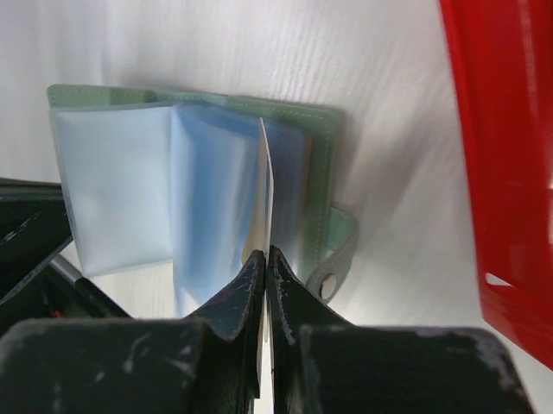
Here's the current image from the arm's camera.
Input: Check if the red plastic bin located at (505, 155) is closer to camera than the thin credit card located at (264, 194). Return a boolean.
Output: True
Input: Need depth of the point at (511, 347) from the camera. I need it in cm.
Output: About 13.1 cm.
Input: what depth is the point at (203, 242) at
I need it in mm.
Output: About 170 mm.
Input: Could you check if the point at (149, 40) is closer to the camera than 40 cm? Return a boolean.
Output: True
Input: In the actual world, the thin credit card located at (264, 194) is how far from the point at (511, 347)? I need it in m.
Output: About 0.115 m.
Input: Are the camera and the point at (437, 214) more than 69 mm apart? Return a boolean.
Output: True
